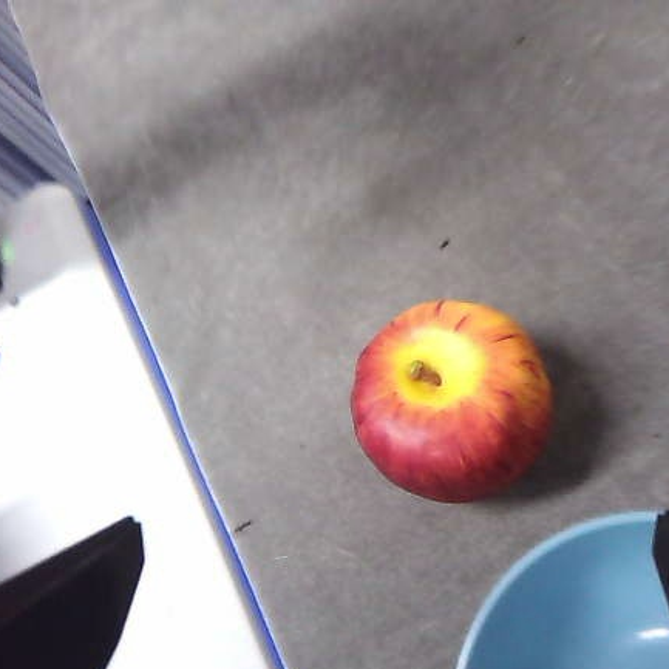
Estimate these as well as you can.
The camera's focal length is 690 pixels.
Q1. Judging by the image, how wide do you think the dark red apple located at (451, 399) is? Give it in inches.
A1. About 2.8 inches, judging by the image.

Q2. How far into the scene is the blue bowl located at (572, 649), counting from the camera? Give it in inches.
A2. The camera is 9.2 inches from the blue bowl located at (572, 649).

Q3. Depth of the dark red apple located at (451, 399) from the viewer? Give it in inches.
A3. About 9.2 inches from the camera.

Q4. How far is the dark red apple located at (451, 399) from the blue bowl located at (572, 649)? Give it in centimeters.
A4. Around 9.3 centimeters, point to point.

